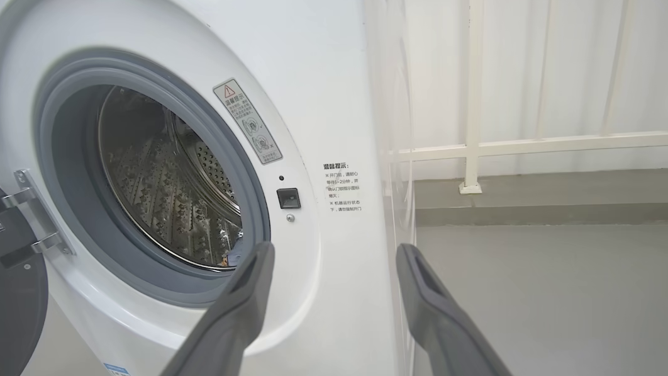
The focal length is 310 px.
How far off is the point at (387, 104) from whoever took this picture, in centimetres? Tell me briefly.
Maybe 26.9cm.
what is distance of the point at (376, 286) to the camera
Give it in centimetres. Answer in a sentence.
The camera is 30.1cm from the point at (376, 286).
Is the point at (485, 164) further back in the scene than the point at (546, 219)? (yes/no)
yes
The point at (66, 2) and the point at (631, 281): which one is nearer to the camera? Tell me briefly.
Going with the point at (66, 2).
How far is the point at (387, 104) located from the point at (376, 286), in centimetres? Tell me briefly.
~17.2cm
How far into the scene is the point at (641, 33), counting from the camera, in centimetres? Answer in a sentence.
Its depth is about 82.2cm.
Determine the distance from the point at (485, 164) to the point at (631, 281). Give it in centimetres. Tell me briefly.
Straight line: 55.7cm.
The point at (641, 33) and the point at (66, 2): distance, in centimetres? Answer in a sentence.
That's roughly 123.6cm.
